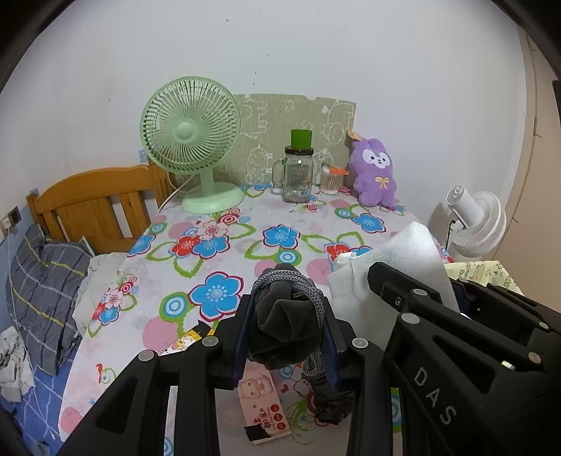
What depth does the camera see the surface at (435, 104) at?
49.9 centimetres
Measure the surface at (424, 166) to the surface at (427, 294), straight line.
80.6 centimetres
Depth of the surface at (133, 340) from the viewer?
22.4 centimetres
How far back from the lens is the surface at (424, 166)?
64.7 centimetres
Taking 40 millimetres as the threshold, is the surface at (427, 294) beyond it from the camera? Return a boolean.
True
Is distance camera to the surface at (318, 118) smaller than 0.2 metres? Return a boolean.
False
